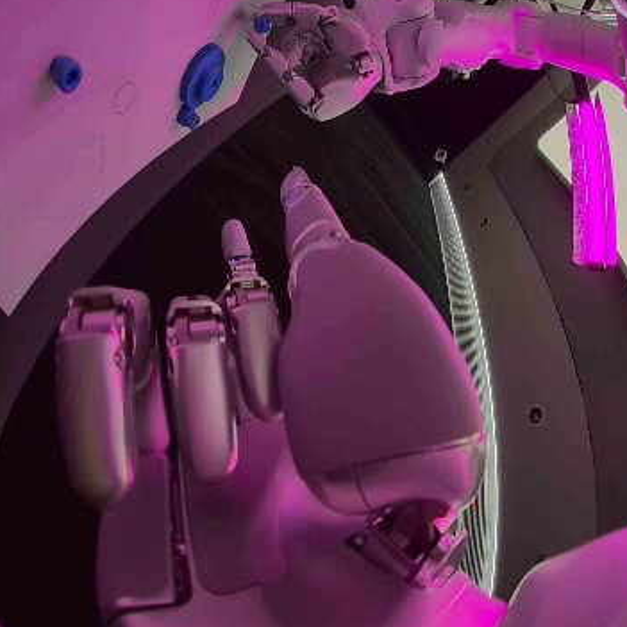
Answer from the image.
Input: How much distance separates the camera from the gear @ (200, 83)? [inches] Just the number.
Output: 7.1
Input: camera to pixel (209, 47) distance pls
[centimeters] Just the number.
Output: 16.3
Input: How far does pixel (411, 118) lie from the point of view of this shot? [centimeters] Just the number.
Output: 213.8
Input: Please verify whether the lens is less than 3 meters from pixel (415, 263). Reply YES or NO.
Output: YES
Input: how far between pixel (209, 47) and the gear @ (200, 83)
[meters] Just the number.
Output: 0.032
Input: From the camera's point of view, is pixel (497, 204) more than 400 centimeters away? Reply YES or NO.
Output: NO
